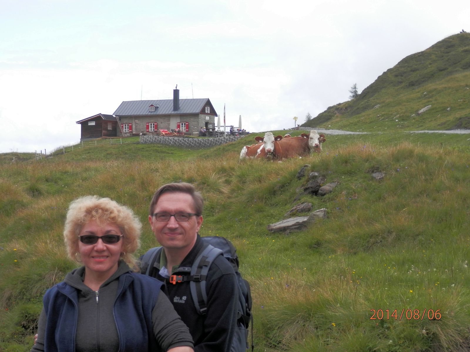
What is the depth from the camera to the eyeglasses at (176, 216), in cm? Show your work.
Edge pixels: (152, 215), (197, 215)
Physical span parallel to the image plane ≈ 15.2 cm
Span in the image = 197 − 152 = 45 px
Focal length ≈ 990 px
Distance from the camera = focal length × physical span ÷ span in the image = 990 × 15.2 ÷ 45 = 334.4 cm
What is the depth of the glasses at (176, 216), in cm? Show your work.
Edge pixels: (153, 215), (197, 215)
Physical span parallel to the image plane ≈ 15.0 cm
Span in the image = 197 − 153 = 44 px
Distance from the camera = focal length × physical span ÷ span in the image = 990 × 15.0 ÷ 44 = 337.5 cm
